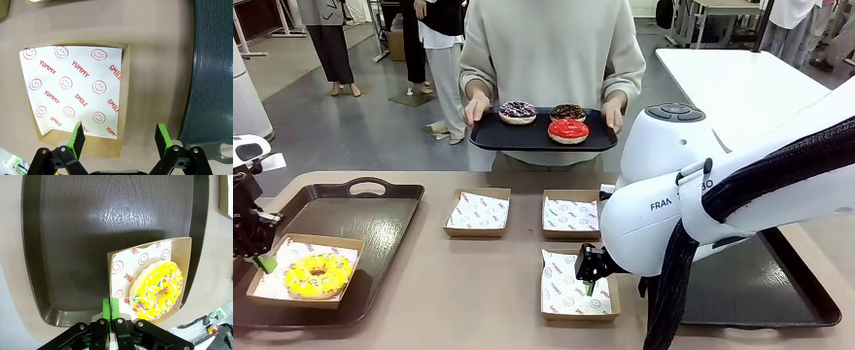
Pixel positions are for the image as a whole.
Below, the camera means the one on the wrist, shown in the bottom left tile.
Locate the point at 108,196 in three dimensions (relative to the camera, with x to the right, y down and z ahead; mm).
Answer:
(-8, -97, 167)

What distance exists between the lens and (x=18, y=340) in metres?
0.230

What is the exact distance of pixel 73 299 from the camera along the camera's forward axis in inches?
8.60

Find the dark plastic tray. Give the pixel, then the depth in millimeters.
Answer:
(109, 218), 181 millimeters

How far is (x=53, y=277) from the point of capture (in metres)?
0.194

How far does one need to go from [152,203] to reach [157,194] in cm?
1.8

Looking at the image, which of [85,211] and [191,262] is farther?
[191,262]

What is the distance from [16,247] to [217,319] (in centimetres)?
106.3

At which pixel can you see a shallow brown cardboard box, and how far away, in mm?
[186,262], 189 mm

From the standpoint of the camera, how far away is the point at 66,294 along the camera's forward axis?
8.30 inches

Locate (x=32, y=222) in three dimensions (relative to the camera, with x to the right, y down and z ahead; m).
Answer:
(-0.113, -0.059, 0.151)

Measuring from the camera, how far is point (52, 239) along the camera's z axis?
0.566 ft

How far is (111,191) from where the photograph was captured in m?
0.166

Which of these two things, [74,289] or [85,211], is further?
[74,289]

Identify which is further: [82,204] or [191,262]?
[191,262]

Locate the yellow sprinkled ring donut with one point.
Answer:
(158, 289)

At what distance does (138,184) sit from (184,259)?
13.5cm

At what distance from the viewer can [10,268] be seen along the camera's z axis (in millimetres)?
170

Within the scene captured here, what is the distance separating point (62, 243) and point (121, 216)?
94 millimetres

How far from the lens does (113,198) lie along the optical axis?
0.560ft
